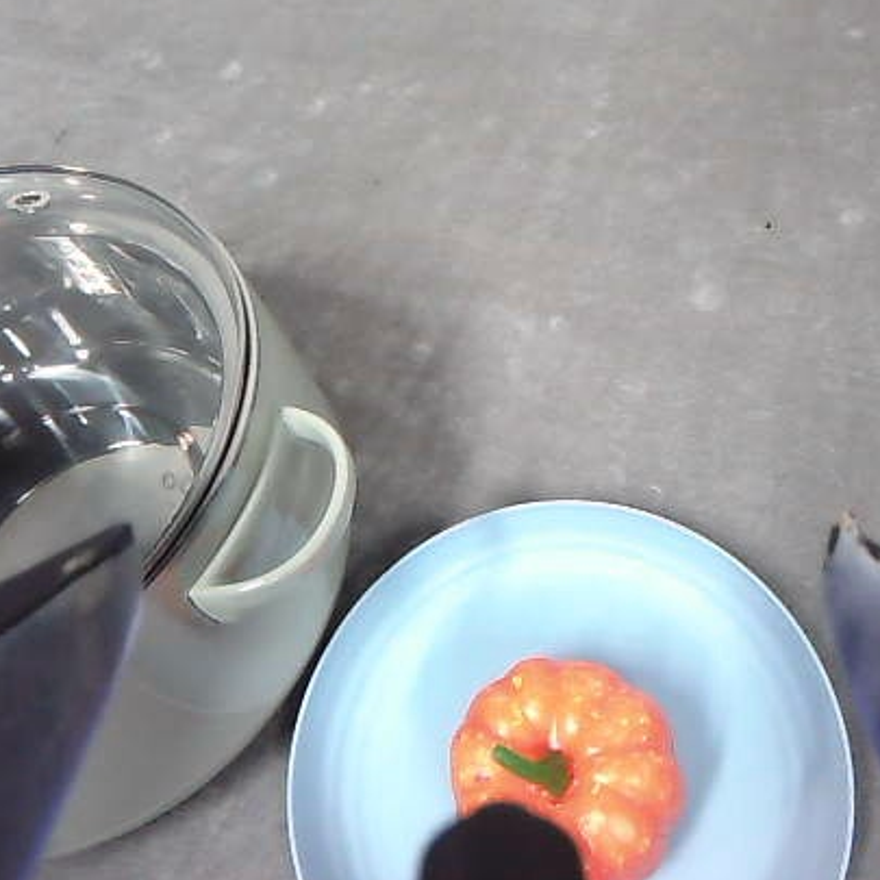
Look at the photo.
(1) Distance from the jaw tips to the plate at [394, 715] along the approach axis?
(A) 0.20 metres
(B) 0.40 metres
Solution: A
(2) Distance from the jaw tips to the pumpkin at [568, 770] along the approach axis?
(A) 0.13 metres
(B) 0.09 metres
(C) 0.06 metres
(D) 0.04 metres
Solution: A
(3) teleop check: sideways distance from claw to the pumpkin at [568, 770]?
(A) 0.03 metres right
(B) 0.03 metres left
Solution: A
